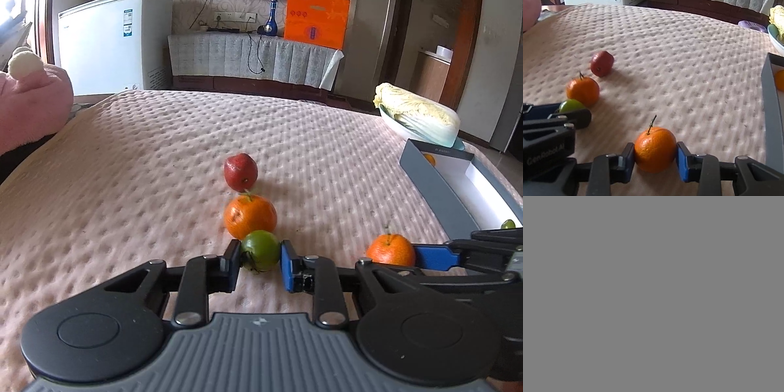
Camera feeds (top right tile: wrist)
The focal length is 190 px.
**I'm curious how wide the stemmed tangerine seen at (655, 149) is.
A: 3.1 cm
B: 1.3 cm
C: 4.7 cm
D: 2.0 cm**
A

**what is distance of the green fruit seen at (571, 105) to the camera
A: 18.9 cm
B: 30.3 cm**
A

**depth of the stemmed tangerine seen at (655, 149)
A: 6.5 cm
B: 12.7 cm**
B

